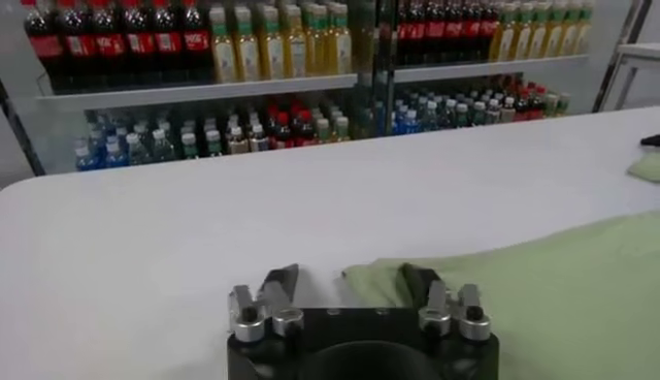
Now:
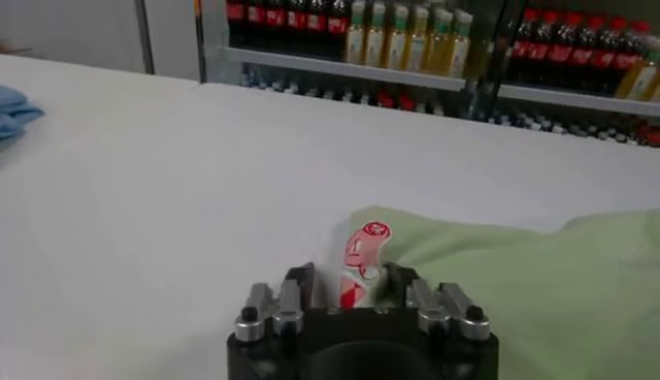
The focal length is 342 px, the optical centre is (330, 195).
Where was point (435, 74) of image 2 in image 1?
[324, 75]
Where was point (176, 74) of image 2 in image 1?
out of view
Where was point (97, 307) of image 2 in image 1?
out of view
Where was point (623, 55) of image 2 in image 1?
[486, 22]
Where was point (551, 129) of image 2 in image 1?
[444, 104]
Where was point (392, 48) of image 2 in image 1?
[270, 55]
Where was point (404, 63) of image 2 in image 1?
[288, 70]
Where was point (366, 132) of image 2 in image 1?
[322, 198]
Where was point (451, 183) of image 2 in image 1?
[484, 250]
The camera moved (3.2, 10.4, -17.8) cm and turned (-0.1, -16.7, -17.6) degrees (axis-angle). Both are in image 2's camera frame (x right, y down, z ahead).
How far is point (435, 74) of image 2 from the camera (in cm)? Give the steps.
Match in image 1: (324, 75)
Lens distortion: small
Corrected for the turn = (324, 75) rotated by (0.1, 16.7, 17.6) degrees = (464, 88)
Parallax in x = 464 - 435 = 29 px
Pixels from centre = 464 - 330 = 134 px
Depth = (focal length * move right - pixels from centre * move ahead) / parallax = (342 * 3.2 - 134 * (-17.8)) / 29 = (1094.4 - (-2385.2)) / 29 = 3479.6 / 29 = 120.0 cm
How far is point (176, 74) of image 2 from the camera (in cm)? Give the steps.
Match in image 1: out of view, so can't triangulate
Estimated depth ~ 196.8 cm
